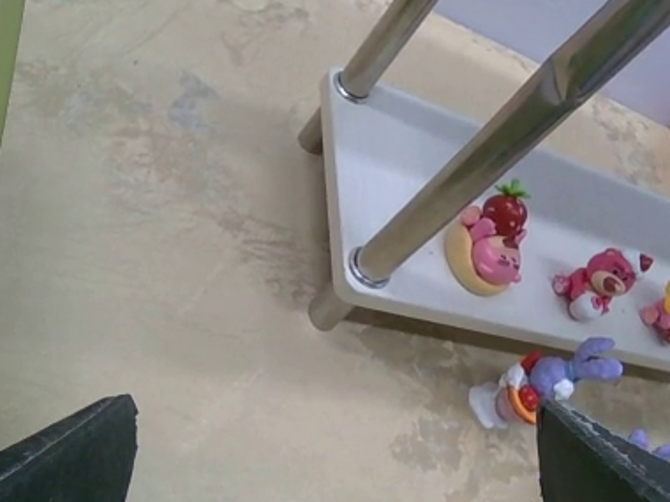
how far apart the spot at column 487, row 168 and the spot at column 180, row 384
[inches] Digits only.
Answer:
8.4
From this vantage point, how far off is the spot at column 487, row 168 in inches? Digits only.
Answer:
13.7
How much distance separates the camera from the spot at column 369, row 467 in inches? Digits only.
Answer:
17.2
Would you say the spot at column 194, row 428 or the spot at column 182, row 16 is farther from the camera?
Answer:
spot at column 182, row 16
